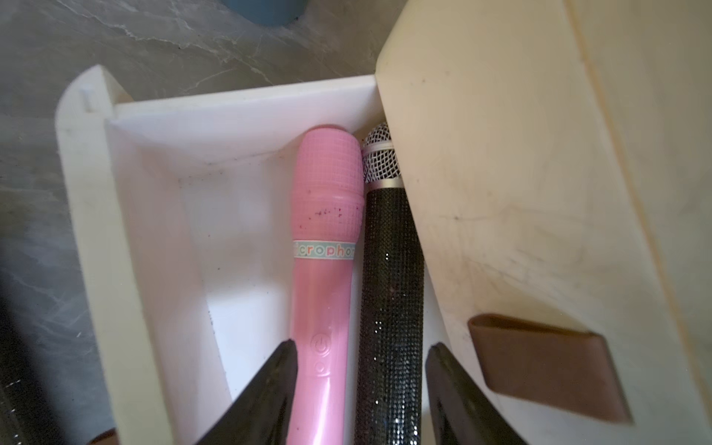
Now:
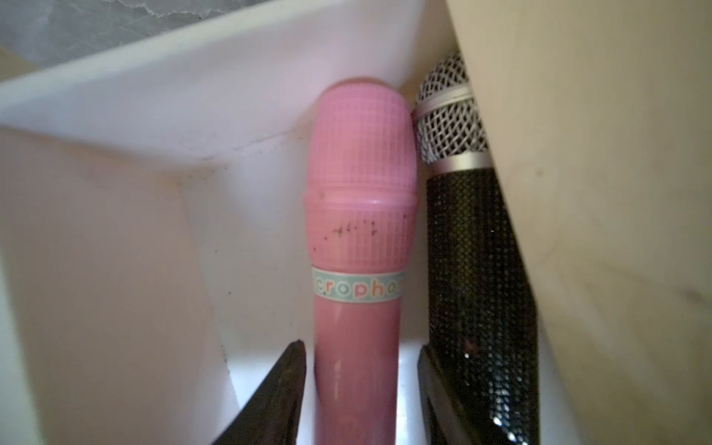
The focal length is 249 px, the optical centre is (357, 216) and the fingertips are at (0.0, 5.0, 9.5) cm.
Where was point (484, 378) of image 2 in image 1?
[399, 308]
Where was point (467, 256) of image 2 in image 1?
[389, 236]
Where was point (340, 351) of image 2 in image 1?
[314, 290]
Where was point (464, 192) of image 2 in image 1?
[390, 200]
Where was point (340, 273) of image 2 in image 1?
[318, 240]
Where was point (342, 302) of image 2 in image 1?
[317, 259]
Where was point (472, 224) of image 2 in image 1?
[393, 218]
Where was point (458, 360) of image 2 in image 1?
[385, 298]
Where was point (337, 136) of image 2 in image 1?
[319, 157]
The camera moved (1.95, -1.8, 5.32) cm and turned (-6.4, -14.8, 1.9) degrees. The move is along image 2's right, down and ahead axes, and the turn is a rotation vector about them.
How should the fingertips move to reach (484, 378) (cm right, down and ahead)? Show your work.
Same point in image 1: (399, 308)
Lens distortion: small
Corrected for the turn = (399, 308) rotated by (6.4, 14.8, -1.9) degrees = (470, 281)
Disparity in y = 281 - 378 = -97 px
Pixels from centre = 281 - 216 = 65 px
Depth = (focal length * move down - pixels from centre * move ahead) / disparity = (249 * (-1.8) - 65 * 5.32) / (-97) = (-448.2 - 345.8) / (-97) = -794 / (-97) = 8.2 cm
Right of the camera ≈ 4.2 cm
Down from the camera ≈ 5.0 cm
From the fingertips = (right, down, depth) - fingertips = (4.2, 5.0, 8.2) - (0.0, 5.0, 9.5) = (4.2, 0.0, -1.3) cm
If I closed now, would that point be between the fingertips? maybe
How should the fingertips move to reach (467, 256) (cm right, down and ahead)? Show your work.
Same point in image 1: (389, 236)
Lens distortion: small
Corrected for the turn = (389, 236) rotated by (6.4, 14.8, -1.9) degrees = (458, 206)
Disparity in y = 206 - 256 = -50 px
Pixels from centre = 206 - 216 = -10 px
Depth = (focal length * move down - pixels from centre * move ahead) / disparity = (249 * (-1.8) - (-10) * 5.32) / (-50) = (-448.2 - (-53.2)) / (-50) = -395 / (-50) = 7.9 cm
Right of the camera = (x - centre x) * depth / focal length = (467 - 357) * 7.9 / 249 = 3.5 cm
Down from the camera = (y - centre y) * depth / focal length = (256 - 216) * 7.9 / 249 = 1.3 cm
From the fingertips = (right, down, depth) - fingertips = (3.5, 1.3, 7.9) - (0.0, 5.0, 9.5) = (3.5, -3.7, -1.6) cm
If I closed now, would that point be between the fingertips? no
